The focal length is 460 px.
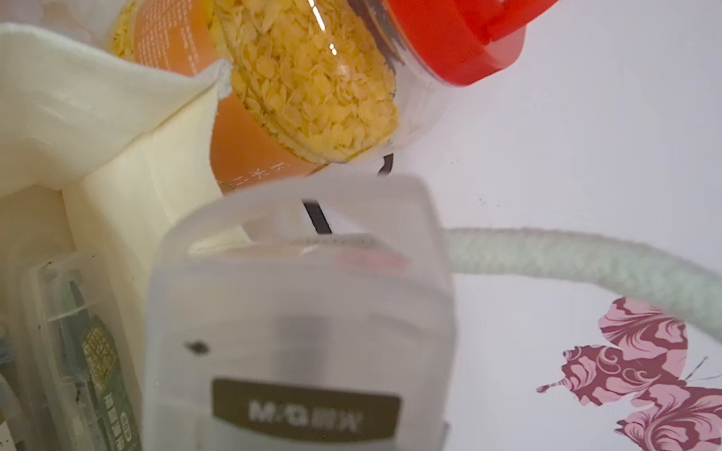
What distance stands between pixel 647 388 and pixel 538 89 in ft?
0.81

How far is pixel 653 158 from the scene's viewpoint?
1.101 feet

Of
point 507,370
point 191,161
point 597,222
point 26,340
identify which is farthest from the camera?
point 507,370

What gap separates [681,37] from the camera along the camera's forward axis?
0.30 meters

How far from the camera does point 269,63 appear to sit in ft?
0.64

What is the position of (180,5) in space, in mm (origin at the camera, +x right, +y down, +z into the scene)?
(-82, -91, 203)

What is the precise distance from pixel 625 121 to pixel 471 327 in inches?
7.74

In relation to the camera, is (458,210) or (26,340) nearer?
(26,340)

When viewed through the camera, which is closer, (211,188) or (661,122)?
(211,188)

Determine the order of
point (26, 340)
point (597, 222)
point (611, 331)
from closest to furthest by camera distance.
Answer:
point (26, 340) → point (597, 222) → point (611, 331)

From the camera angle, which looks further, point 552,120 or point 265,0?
point 552,120

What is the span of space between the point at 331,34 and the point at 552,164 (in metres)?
0.23

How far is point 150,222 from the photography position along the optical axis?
0.16 meters

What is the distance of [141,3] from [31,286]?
0.15 meters

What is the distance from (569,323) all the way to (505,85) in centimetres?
19.0

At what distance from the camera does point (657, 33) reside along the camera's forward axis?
30.8 cm

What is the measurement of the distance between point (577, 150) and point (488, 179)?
0.06 metres

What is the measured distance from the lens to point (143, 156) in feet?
0.49

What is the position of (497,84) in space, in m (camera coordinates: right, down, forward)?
(0.089, -0.089, 0.351)

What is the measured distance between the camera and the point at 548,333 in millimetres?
422

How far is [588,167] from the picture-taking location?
352 mm

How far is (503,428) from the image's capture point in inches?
19.03

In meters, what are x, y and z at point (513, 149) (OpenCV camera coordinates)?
(0.105, -0.049, 0.365)
